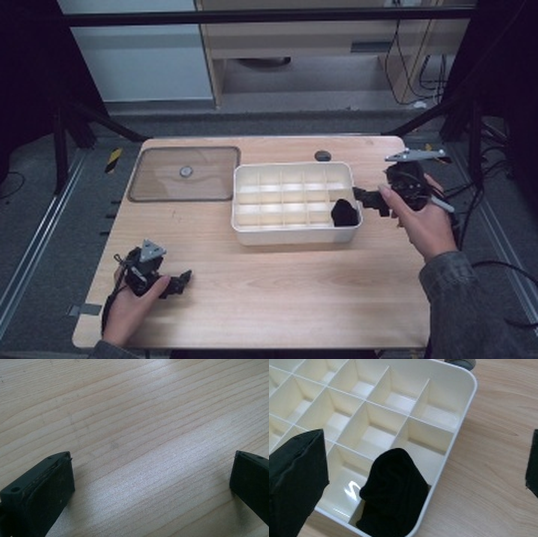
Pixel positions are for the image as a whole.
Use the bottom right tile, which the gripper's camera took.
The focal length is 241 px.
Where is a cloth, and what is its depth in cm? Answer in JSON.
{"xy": [393, 494], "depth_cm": 20.4}
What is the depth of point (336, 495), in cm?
27.2
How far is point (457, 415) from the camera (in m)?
0.32
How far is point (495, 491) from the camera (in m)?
0.27
